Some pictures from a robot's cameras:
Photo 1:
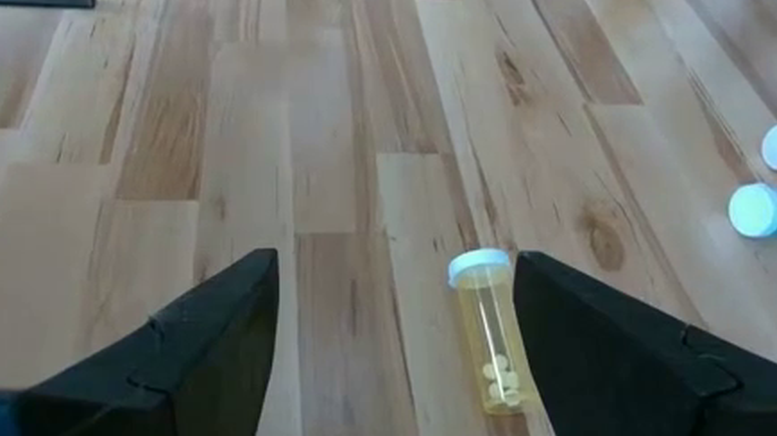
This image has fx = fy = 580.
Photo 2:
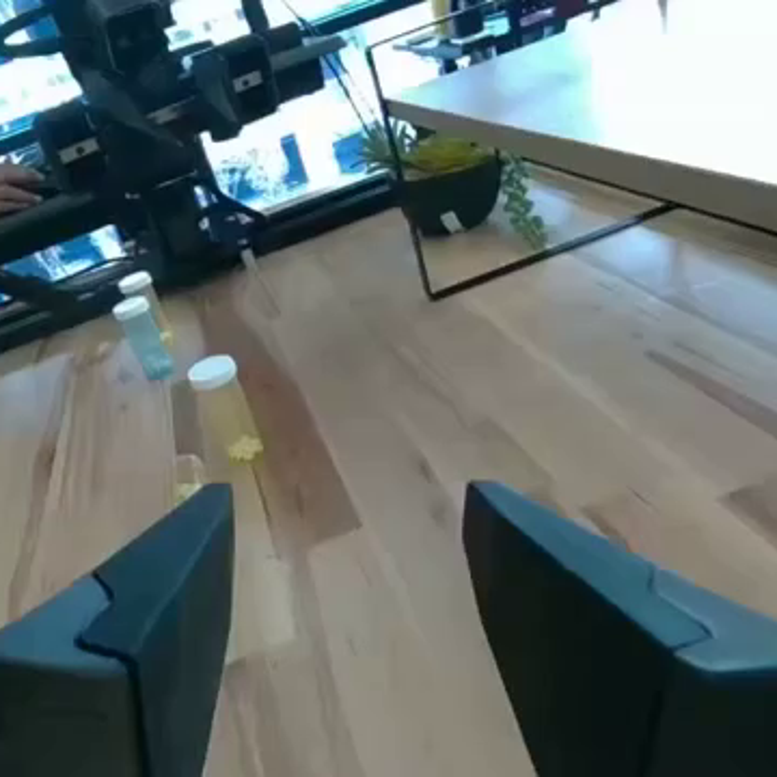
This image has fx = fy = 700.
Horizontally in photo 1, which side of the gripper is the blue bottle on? Right
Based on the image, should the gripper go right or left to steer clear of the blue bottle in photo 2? Right
